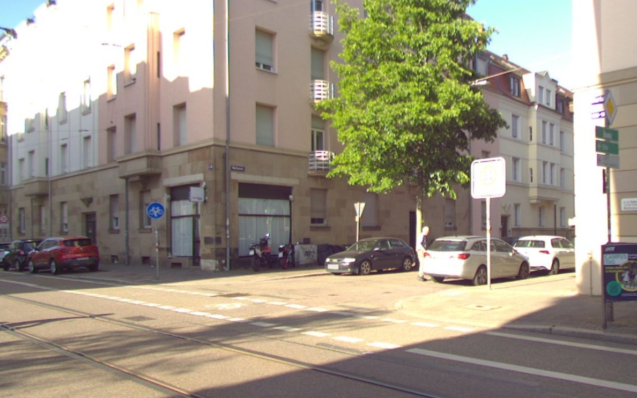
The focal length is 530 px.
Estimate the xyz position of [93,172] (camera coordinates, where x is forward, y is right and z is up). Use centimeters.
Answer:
(3197, -1248, 142)

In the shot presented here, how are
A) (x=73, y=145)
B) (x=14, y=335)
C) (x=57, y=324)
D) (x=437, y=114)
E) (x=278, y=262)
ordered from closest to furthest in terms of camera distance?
1. (x=14, y=335)
2. (x=57, y=324)
3. (x=437, y=114)
4. (x=278, y=262)
5. (x=73, y=145)

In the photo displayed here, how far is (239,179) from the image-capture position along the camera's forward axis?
920 inches

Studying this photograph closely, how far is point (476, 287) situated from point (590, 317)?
18.8 ft

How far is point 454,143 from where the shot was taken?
23.9 metres

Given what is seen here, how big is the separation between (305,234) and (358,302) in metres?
13.8

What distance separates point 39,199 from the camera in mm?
38426

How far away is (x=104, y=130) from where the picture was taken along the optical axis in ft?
101

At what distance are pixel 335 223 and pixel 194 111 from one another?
8.38 metres

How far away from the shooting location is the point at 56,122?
3679 centimetres

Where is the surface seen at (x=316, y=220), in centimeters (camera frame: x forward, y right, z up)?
(2727, -7, -106)

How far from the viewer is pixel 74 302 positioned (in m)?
12.9

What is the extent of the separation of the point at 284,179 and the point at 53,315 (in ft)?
48.5

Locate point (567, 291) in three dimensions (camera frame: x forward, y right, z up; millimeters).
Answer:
(11655, 5725, -2062)

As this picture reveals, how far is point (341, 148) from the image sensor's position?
27.4 m

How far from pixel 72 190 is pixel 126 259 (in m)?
8.57

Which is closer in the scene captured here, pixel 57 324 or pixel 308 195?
pixel 57 324

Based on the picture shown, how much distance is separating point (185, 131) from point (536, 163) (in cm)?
2823

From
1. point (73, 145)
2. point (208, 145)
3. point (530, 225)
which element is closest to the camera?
point (208, 145)

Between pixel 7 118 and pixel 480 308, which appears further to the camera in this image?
pixel 7 118

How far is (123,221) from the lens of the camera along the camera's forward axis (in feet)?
95.2

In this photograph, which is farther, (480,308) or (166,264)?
(166,264)

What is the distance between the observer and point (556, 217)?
146ft
